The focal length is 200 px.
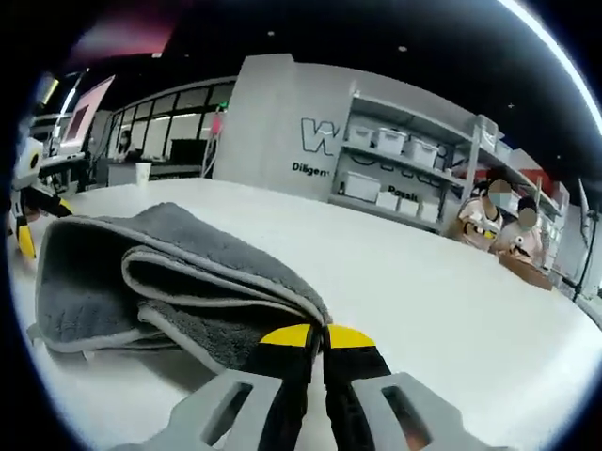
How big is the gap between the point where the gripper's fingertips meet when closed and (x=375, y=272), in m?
0.20

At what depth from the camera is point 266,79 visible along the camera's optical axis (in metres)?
2.13

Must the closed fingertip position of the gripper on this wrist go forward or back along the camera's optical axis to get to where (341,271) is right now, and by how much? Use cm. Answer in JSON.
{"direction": "forward", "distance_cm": 16.2}

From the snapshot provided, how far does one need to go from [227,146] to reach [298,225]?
8.520ft

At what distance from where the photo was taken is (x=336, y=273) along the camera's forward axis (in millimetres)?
276

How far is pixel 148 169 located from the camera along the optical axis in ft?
1.83

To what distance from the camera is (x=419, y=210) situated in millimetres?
2145

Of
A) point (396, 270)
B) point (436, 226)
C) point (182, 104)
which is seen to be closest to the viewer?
point (396, 270)

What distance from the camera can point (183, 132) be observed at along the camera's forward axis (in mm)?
3038

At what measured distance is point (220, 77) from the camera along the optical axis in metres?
2.54

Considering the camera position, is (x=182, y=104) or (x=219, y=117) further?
(x=182, y=104)

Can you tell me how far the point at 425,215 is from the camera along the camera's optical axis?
2108 mm

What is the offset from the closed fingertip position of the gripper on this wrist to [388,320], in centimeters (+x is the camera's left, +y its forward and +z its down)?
(-7.0, 6.2, 3.8)

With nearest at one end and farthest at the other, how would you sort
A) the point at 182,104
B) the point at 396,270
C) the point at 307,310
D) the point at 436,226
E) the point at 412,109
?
the point at 307,310
the point at 396,270
the point at 436,226
the point at 412,109
the point at 182,104

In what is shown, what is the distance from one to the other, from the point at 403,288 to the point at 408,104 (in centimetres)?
285.8

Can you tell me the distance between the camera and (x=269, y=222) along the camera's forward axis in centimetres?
44.4

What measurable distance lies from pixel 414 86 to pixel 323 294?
314.2cm

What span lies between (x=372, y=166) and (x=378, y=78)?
53.58 inches

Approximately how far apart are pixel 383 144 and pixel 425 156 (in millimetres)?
475

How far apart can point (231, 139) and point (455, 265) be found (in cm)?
285.6

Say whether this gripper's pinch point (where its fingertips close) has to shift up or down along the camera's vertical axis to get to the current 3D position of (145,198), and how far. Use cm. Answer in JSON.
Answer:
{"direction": "up", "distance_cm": 15.5}

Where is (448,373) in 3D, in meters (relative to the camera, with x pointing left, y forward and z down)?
(-0.123, 0.115, 0.126)

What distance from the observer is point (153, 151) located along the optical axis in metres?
3.20

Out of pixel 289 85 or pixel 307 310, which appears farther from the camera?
pixel 289 85

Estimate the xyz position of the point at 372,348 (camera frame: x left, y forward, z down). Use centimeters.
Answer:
(-2.8, 8.1, 5.4)

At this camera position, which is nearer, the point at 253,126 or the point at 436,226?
the point at 436,226

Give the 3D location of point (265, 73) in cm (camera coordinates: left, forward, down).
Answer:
(66.6, 209.5, -229.3)
